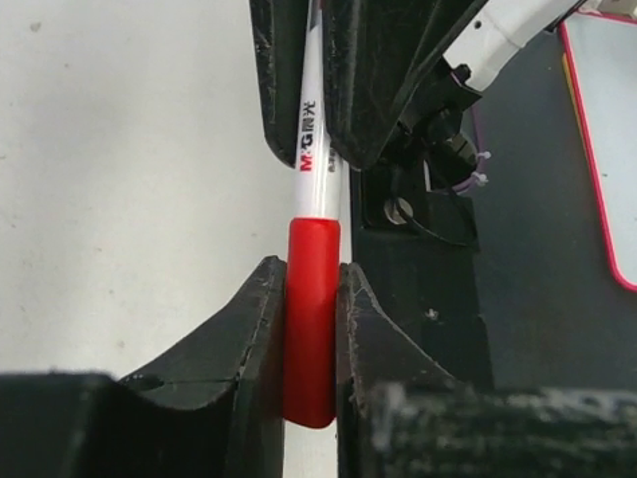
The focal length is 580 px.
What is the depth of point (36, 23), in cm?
55.7
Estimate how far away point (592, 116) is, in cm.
72.7
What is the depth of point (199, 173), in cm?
53.8
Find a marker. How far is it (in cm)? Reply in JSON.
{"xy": [314, 227], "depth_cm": 12.1}
